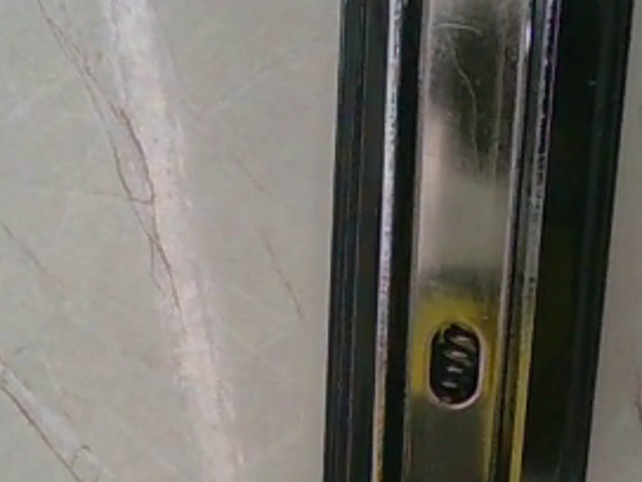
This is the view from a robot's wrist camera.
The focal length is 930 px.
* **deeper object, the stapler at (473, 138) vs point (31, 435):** point (31, 435)
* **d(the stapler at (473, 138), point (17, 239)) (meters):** 0.080
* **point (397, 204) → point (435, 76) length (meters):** 0.012
